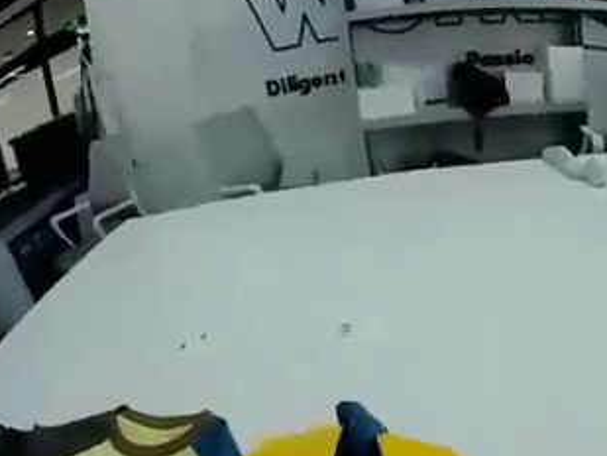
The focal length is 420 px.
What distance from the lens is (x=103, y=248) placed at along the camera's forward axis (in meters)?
1.00

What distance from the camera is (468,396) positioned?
361 mm

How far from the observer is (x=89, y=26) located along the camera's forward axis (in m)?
2.26

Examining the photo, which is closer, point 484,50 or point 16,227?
point 16,227

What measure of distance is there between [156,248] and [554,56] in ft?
6.86

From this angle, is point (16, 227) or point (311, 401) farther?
point (16, 227)

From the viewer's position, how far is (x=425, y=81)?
2100mm

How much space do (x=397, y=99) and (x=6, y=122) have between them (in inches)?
148.24

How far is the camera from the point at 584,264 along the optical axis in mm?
498

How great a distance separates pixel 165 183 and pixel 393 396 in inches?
99.06

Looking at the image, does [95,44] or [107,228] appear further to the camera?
[95,44]

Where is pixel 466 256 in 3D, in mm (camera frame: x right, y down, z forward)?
(249, 43, 599)

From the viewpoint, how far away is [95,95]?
7.432ft

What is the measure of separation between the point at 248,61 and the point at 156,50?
23.90 inches

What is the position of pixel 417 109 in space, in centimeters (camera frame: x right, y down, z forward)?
(55.8, -59.9, 195.4)

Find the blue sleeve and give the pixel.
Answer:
(360, 429)

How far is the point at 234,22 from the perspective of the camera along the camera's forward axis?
2408 mm

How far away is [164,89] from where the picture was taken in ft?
7.99
